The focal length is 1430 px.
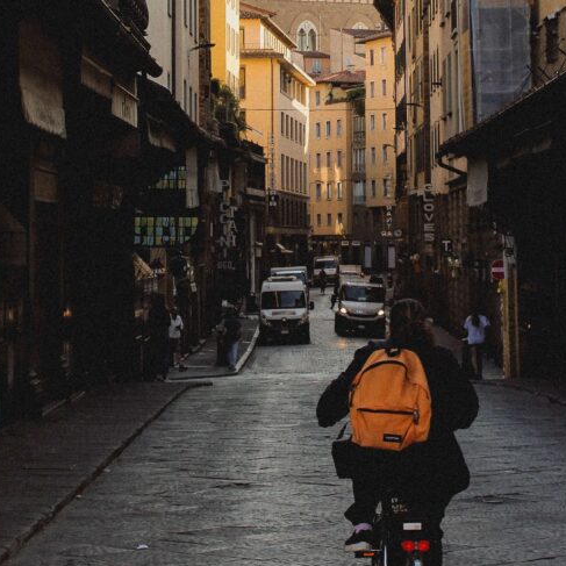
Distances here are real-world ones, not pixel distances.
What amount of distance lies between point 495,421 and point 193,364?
18.5 m

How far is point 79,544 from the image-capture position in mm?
9783

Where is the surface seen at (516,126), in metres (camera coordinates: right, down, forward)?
(3.92, -2.63, 23.89)

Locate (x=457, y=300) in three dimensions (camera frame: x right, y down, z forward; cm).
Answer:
(546, 55, 4482)

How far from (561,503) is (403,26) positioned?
58884 millimetres

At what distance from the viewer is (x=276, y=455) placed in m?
14.8

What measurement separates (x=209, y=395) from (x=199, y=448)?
7834mm

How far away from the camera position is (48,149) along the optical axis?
63.3 ft

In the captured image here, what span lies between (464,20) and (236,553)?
30.9 metres

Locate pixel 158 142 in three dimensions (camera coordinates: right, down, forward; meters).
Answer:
(-2.18, -2.46, 25.03)

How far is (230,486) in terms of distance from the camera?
12.5 metres

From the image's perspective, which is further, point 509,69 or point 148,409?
point 509,69

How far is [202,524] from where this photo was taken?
1049 centimetres

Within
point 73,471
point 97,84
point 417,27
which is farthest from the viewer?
point 417,27

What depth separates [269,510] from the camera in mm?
11096

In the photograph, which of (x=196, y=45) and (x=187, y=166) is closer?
(x=187, y=166)

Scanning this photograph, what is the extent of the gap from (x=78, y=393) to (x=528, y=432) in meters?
7.47

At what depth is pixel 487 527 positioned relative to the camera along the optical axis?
33.6 ft

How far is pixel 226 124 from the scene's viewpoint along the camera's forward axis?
56.3m

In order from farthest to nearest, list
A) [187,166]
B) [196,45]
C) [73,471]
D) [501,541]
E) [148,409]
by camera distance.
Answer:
[196,45]
[187,166]
[148,409]
[73,471]
[501,541]

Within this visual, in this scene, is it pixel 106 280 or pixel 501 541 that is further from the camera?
pixel 106 280

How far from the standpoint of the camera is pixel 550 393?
2265 cm

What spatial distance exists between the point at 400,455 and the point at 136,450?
8.99 meters
